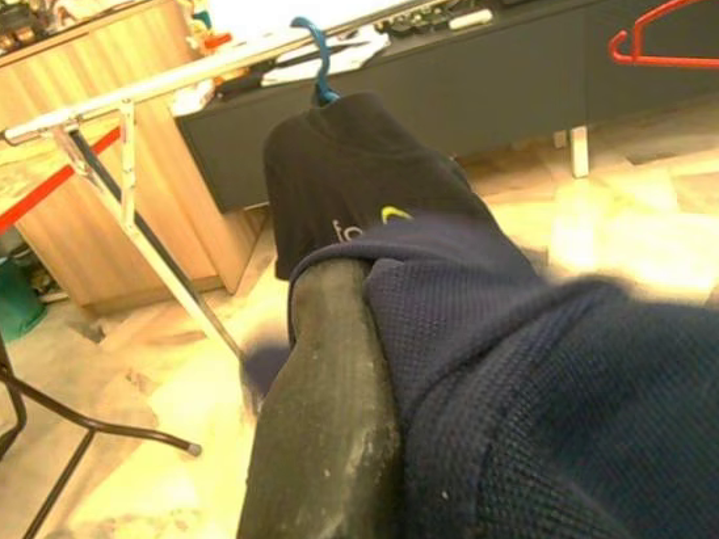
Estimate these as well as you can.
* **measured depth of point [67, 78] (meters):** 1.26
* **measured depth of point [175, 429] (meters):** 1.23
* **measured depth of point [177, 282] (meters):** 0.68
